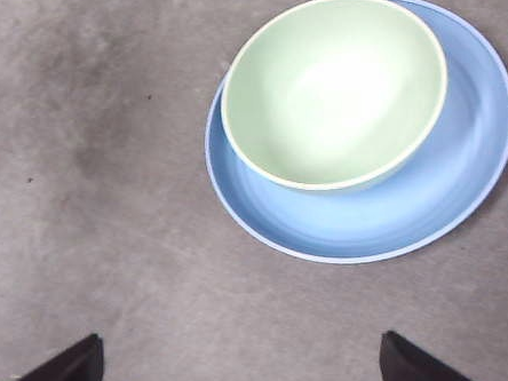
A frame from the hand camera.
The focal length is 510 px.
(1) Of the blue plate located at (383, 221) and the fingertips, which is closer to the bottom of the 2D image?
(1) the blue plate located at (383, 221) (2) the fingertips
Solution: (2) the fingertips
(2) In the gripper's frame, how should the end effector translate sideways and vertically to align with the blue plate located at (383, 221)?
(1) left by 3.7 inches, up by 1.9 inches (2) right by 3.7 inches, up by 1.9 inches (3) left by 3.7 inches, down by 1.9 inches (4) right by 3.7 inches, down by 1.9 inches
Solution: (4) right by 3.7 inches, down by 1.9 inches
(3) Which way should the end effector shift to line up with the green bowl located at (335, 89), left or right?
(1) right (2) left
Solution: (1) right
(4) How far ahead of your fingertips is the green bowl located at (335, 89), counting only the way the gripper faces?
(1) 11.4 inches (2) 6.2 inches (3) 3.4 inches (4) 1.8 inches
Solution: (1) 11.4 inches
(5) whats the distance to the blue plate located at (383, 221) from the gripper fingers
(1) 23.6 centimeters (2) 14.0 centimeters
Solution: (1) 23.6 centimeters
